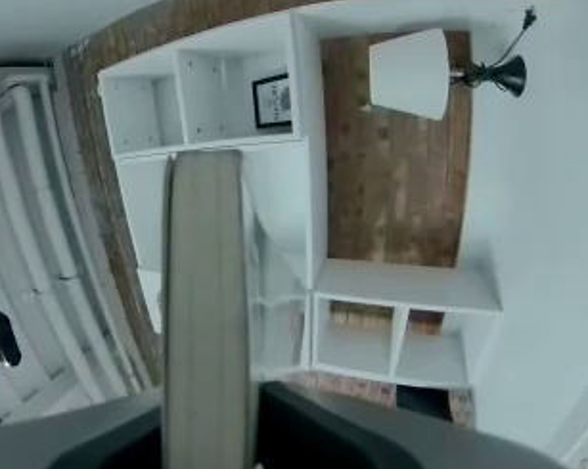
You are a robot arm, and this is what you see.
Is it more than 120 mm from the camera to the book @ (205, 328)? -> nope
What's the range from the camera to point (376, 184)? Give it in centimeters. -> 93.7 cm
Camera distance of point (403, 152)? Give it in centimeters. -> 88.1 cm
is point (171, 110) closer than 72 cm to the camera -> nope
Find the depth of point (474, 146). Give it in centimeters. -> 75.0 cm
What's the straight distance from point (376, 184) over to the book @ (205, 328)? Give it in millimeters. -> 934 mm
